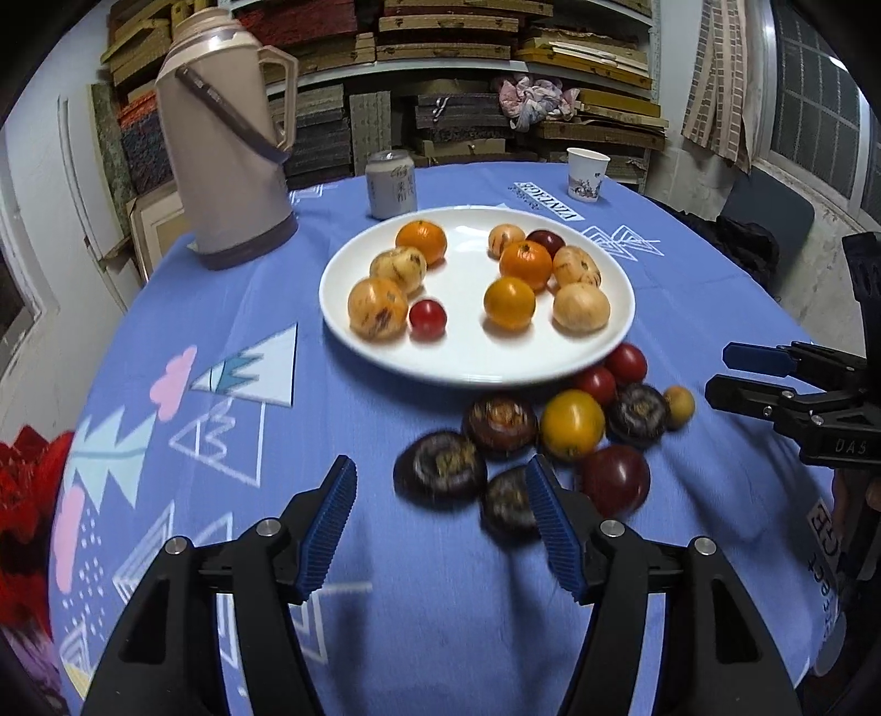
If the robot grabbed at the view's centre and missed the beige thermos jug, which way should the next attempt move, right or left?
left
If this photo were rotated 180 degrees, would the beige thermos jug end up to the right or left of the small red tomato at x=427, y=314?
right
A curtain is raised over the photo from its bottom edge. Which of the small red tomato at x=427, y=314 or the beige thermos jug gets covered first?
the small red tomato
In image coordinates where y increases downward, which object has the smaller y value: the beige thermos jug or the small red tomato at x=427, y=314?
the beige thermos jug
